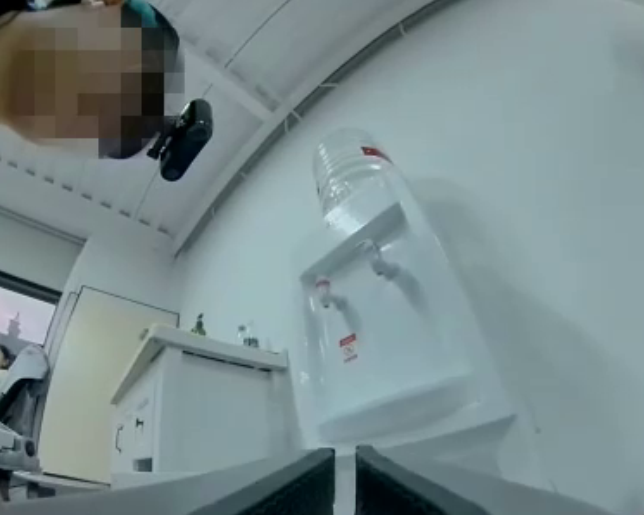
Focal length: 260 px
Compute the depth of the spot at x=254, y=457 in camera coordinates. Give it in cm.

67.1

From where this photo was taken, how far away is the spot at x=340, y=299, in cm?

45.8

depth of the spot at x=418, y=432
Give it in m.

0.228

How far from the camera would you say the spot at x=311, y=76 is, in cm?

188.3

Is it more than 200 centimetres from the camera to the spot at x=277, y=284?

nope

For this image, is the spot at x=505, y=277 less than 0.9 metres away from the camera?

yep

